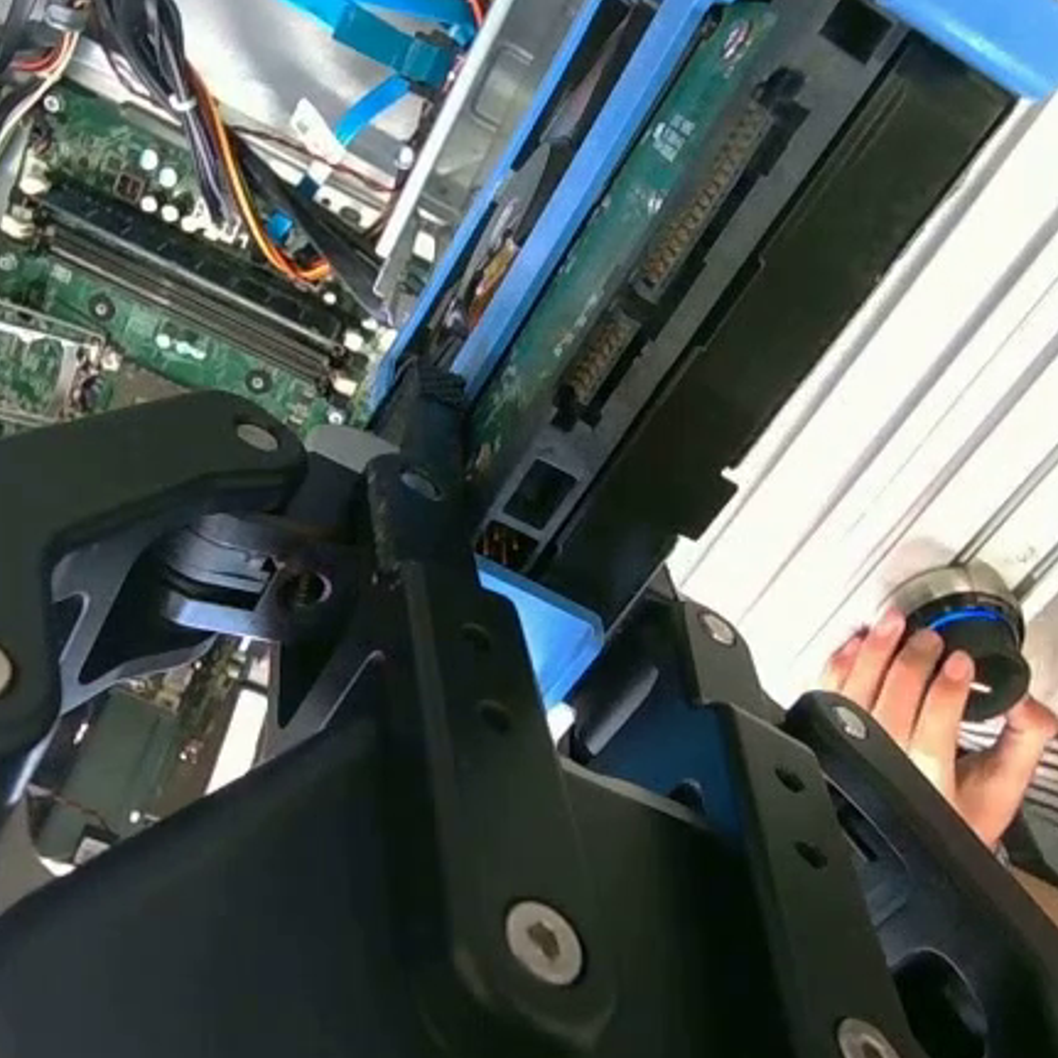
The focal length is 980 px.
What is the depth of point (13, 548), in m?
0.081
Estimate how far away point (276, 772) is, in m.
0.079
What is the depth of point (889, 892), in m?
0.105
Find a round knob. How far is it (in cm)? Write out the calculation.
Position in the image: (963, 602)
Endpoints: (931, 571), (1016, 700)
Size in the image = sqrt((1016 - 931)**2 + (700 - 571)**2) = 154 px
Real size ~ 7.3 cm
Depth = focal length * real size / size in the image = 980 * 7.3 / 154 = 46.5 cm
